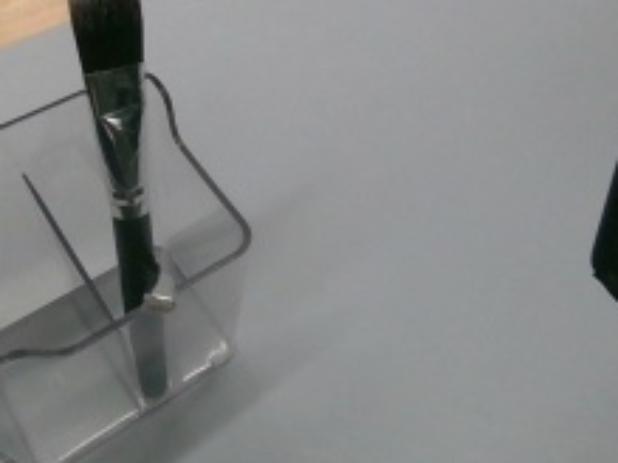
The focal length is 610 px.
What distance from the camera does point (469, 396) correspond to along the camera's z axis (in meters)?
0.243

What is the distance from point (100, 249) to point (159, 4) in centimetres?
17.5

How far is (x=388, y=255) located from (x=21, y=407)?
16.4 cm

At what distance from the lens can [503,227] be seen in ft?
0.939

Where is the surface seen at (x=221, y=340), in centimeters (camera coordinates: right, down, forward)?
(-3.1, 3.8, 21.8)

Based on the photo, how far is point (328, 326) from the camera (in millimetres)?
249

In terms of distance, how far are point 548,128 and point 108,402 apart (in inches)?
9.93

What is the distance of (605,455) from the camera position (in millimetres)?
238

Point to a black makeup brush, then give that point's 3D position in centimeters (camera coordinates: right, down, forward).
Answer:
(128, 204), at (-5.4, -0.8, 17.8)

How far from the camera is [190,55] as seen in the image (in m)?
0.317

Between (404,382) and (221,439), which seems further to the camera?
(404,382)

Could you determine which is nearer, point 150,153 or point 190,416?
point 150,153

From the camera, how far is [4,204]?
177 millimetres

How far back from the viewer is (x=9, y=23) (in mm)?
339

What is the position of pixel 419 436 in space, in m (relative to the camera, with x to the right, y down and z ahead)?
(0.040, 0.075, 0.232)

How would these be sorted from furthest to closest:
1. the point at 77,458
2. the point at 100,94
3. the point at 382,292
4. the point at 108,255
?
the point at 382,292
the point at 108,255
the point at 77,458
the point at 100,94

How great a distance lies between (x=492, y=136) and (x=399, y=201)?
6.8cm

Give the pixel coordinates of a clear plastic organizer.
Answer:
(207, 289)

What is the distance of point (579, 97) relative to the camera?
13.24 inches
